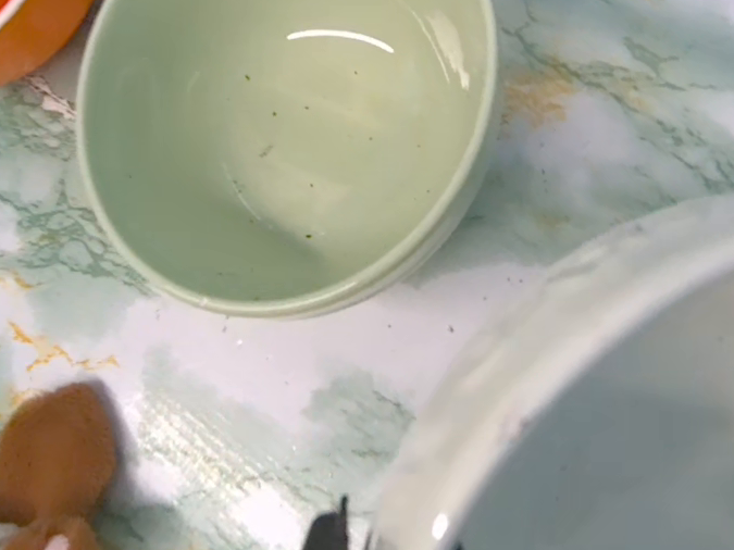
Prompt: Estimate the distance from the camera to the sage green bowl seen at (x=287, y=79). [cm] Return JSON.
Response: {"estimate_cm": 23.5}

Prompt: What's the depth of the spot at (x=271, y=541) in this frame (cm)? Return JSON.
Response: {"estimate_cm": 22.7}

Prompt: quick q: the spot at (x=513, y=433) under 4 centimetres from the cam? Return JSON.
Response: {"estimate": false}

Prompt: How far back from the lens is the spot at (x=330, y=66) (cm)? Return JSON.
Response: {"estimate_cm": 23.1}

